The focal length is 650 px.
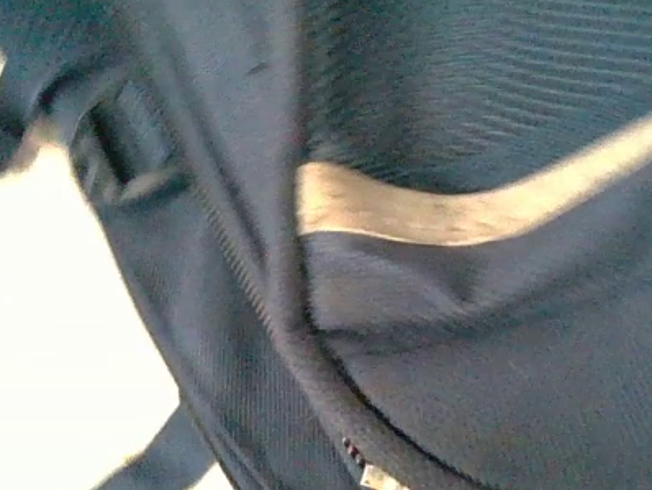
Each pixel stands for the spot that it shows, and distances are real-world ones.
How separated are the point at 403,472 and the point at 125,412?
0.15 meters

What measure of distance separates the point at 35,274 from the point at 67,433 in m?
0.06

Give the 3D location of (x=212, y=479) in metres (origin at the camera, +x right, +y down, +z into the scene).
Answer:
(-0.035, 0.072, 0.196)

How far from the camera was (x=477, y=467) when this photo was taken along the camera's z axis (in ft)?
0.28

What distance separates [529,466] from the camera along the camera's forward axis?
0.09m

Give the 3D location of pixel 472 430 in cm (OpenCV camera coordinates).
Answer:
(2.1, 2.6, 8.8)

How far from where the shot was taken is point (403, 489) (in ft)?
0.28

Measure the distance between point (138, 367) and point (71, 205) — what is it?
0.214 ft

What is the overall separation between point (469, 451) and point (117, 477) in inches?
6.30

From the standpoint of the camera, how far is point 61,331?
0.757 ft

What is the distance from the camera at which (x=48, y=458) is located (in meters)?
0.22

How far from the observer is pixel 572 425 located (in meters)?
0.09

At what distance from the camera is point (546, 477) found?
3.32 inches

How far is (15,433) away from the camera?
232mm

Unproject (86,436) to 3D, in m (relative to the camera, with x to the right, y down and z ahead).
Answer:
(-0.081, 0.065, 0.219)

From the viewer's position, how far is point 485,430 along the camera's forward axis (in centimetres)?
8.8
